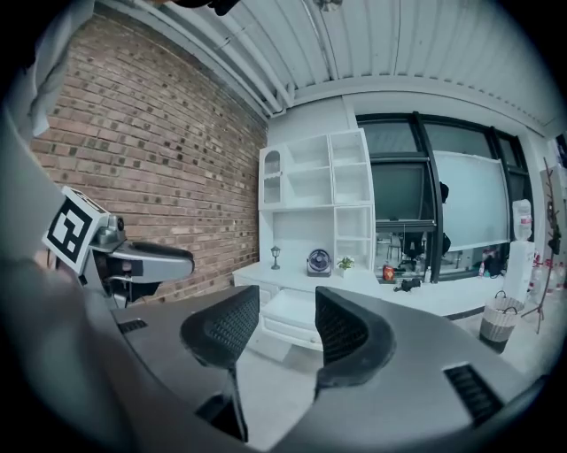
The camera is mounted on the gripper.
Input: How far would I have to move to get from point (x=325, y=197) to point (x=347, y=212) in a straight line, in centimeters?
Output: Approx. 25.8 cm.
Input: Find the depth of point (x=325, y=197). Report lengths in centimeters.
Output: Approx. 125.3 cm.
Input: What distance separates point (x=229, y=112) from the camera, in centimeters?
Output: Approx. 103.7 cm.
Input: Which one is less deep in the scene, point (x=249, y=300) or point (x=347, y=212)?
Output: Point (x=249, y=300).
